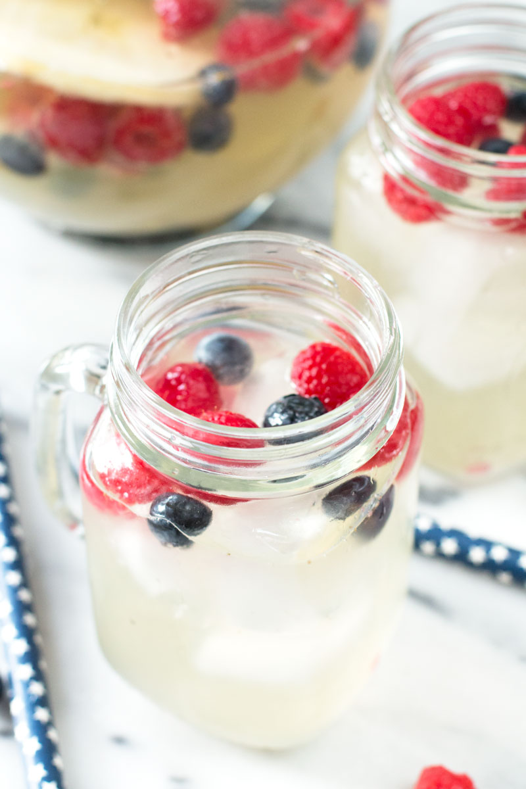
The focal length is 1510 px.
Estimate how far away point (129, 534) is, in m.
0.364
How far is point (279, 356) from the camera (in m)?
0.396
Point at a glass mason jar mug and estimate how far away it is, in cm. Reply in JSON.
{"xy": [242, 497], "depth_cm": 34.6}
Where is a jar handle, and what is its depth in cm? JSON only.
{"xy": [60, 423], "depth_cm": 40.5}
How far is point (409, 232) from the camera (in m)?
0.426
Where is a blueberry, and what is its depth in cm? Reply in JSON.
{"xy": [178, 518], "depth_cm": 34.8}
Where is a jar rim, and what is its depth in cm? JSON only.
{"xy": [306, 434], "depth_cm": 33.7}
